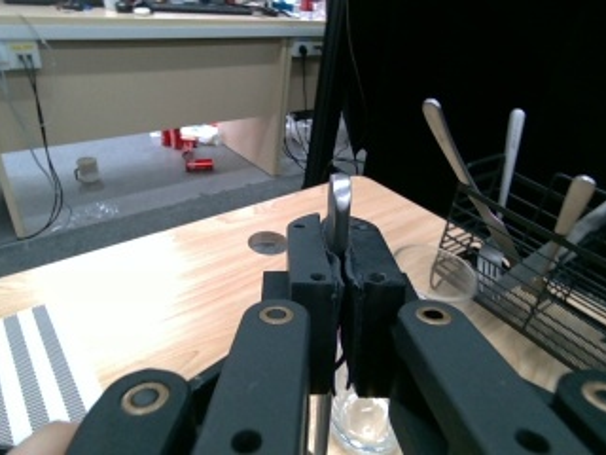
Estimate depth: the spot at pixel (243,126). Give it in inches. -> 88.5 in
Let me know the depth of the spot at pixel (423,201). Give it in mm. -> 1517 mm
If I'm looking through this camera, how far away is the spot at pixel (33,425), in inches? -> 11.0 in
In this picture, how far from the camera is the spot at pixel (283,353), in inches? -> 2.5 in
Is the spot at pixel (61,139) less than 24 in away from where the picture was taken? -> No
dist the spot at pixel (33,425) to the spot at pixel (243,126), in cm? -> 209.0 cm
